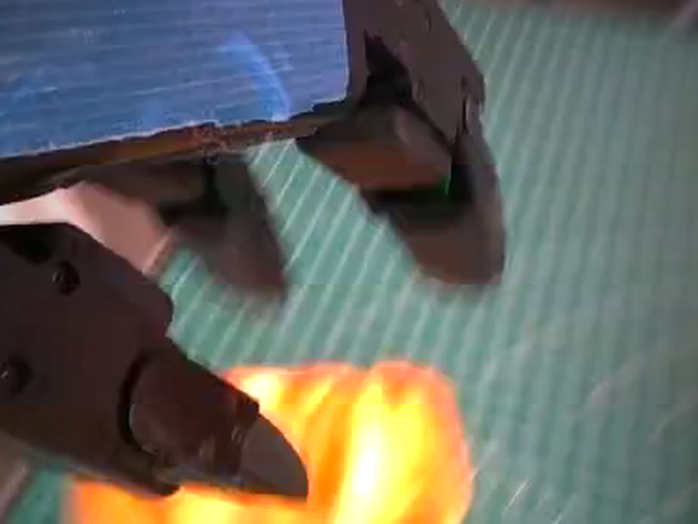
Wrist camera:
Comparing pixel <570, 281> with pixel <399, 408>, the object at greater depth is pixel <570, 281>.
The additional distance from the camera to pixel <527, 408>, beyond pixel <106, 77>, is 0.198 meters.
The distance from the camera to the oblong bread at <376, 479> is 0.204 meters.
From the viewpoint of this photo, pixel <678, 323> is 0.274 meters away.
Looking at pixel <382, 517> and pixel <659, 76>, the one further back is pixel <659, 76>.
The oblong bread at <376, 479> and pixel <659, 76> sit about 0.262 meters from each other.
